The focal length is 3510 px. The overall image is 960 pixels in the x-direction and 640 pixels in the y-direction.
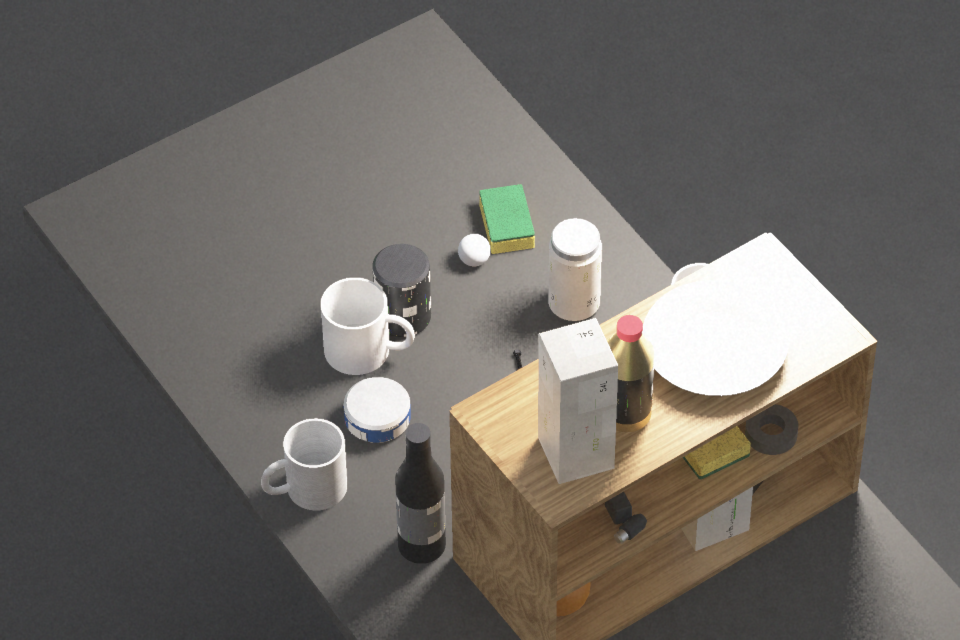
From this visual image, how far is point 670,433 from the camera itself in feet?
13.476

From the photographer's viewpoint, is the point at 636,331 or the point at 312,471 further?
the point at 312,471

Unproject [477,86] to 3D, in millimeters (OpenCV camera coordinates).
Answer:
(-3, -324, 4866)

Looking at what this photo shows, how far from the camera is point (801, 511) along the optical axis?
14.426ft

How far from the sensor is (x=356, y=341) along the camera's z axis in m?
4.495

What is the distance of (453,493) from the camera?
4.253 meters

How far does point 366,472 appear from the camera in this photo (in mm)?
4451

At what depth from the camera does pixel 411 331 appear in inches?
177.64

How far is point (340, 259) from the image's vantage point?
4.672 meters

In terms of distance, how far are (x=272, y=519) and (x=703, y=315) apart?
0.619 metres

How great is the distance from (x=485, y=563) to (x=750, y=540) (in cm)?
34.5

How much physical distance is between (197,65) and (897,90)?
1.168 metres

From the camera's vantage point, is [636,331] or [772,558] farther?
[772,558]

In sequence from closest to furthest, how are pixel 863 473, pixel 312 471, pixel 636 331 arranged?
pixel 636 331 → pixel 312 471 → pixel 863 473

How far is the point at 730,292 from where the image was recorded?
422.2 cm

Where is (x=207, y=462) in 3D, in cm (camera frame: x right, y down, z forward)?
(-41.6, 21.8, 535.0)

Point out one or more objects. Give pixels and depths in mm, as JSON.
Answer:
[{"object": "jar", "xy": [574, 270], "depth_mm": 4514}, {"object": "plug", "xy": [619, 508], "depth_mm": 4185}]

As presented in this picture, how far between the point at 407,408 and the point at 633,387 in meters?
0.509
